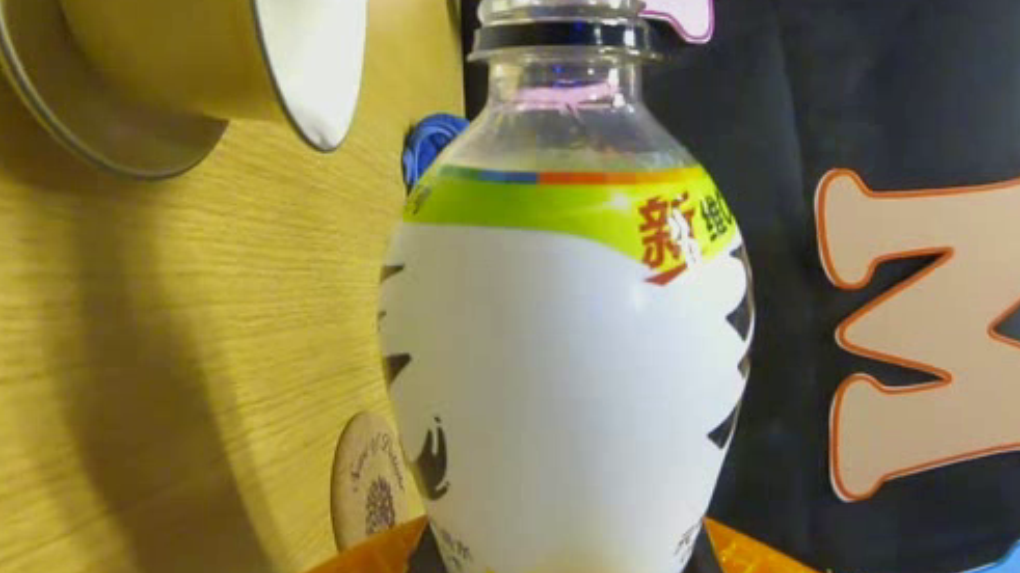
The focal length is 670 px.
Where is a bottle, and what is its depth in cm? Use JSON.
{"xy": [564, 314], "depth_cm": 8.3}
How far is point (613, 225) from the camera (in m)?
0.084
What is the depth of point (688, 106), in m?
0.639
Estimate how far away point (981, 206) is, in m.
0.583
